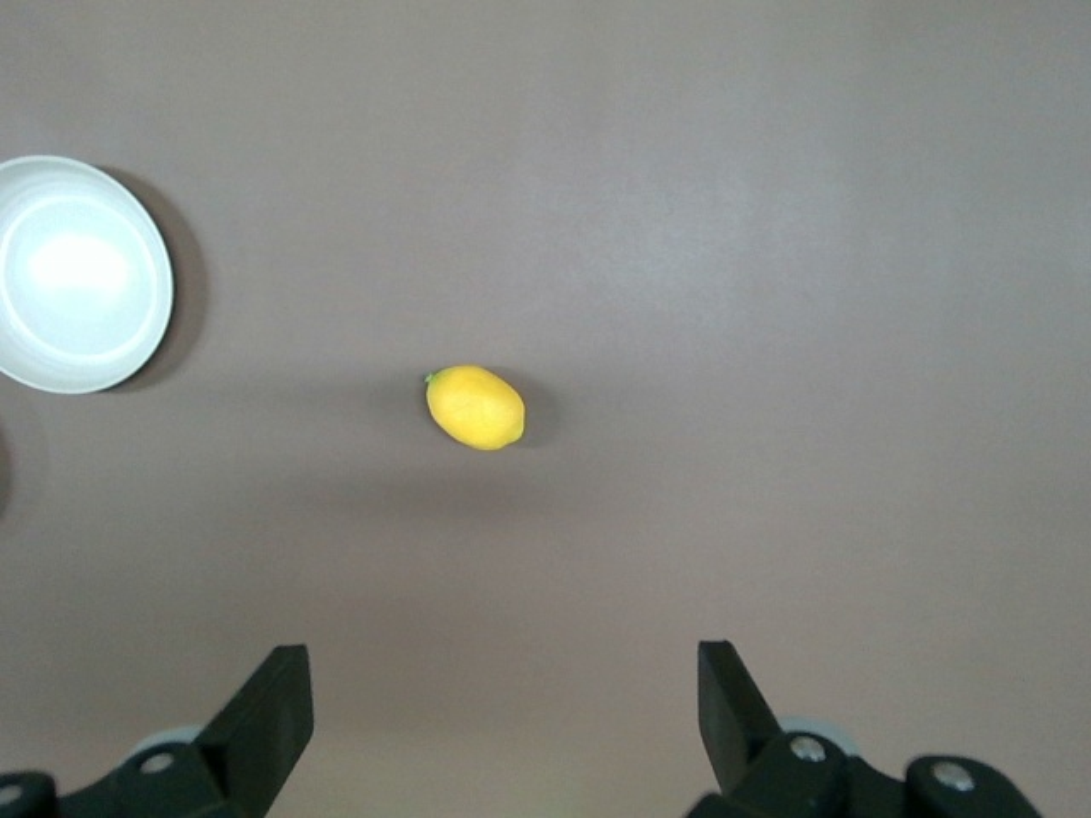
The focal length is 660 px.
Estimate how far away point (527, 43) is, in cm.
53.6
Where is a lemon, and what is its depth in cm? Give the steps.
Location: (474, 406)
Opposite edges: (427, 408), (525, 408)
Span in the image = 525 - 427 = 98 px
True span: about 8.4 cm
Distance = focal length * true span / span in the image = 660 * 8.4 / 98 = 56.6 cm
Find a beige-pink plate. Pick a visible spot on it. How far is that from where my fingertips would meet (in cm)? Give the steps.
Where the fingertips would meet: at (506, 651), depth: about 16.4 cm
Beige-pink plate: at (75, 273), depth: about 57.2 cm
Ahead = object depth - fingertip depth = 57.2 - 16.4 = 40.8 cm
Right of the fingertips: about -40.5 cm
Down from the fingertips: about -18.1 cm
Distance = sqrt(ahead^2 + right^2 + down^2) = sqrt(40.8^2 + (-40.5)^2 + (-18.1)^2) = 60.3 cm
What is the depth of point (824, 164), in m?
0.54
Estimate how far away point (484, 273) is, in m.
0.57
